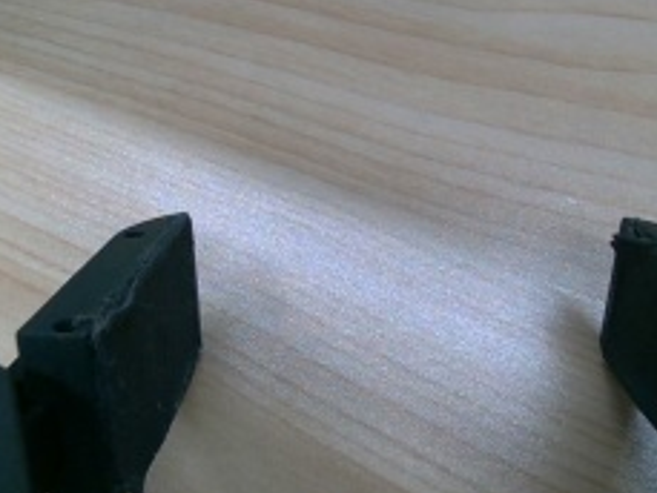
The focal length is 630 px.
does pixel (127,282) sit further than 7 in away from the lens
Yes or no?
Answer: No
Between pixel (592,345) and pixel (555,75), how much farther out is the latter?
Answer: 1.1 in
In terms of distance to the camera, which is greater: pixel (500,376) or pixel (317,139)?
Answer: Pixel (317,139)
